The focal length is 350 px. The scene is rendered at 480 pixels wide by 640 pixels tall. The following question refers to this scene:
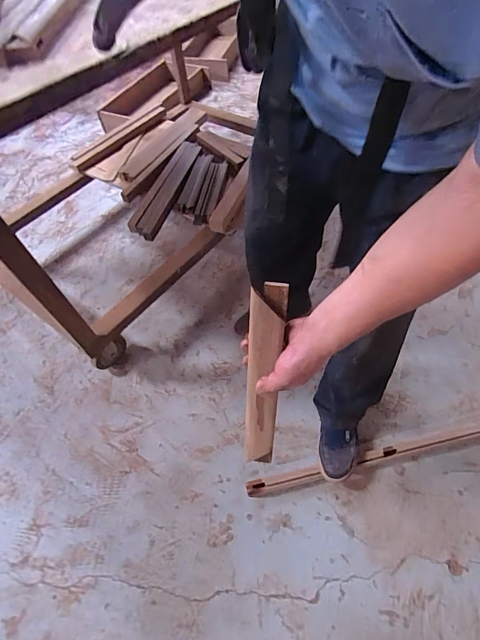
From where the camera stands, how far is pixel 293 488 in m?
0.87

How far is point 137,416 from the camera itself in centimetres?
98.7

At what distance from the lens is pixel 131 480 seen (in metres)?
0.90

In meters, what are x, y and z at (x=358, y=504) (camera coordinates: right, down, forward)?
(0.287, 0.447, 0.849)

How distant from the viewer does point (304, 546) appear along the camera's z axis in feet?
2.65

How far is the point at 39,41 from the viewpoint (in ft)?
1.92

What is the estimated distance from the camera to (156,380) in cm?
104.8

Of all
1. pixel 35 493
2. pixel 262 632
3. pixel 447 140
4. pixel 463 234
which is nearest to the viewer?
pixel 463 234

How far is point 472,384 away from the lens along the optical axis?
977 mm

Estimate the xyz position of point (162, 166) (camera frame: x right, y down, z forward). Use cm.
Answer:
(-28.2, -55.8, 127.6)

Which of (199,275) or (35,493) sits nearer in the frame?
(35,493)

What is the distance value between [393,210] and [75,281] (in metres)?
1.14

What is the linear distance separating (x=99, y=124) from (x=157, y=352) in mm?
1452

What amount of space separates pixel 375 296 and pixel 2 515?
1023 mm

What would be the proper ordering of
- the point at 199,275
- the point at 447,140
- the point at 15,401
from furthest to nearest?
the point at 199,275, the point at 15,401, the point at 447,140

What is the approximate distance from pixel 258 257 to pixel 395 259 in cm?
42.4

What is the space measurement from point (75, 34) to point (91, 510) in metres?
1.02

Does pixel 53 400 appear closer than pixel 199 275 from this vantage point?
Yes

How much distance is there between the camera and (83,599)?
2.537 ft

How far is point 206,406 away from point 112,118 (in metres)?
1.60

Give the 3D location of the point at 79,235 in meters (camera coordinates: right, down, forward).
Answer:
(-0.664, -0.349, 1.447)

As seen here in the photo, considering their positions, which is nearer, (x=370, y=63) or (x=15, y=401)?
(x=370, y=63)

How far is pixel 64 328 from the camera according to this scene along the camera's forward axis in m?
0.81
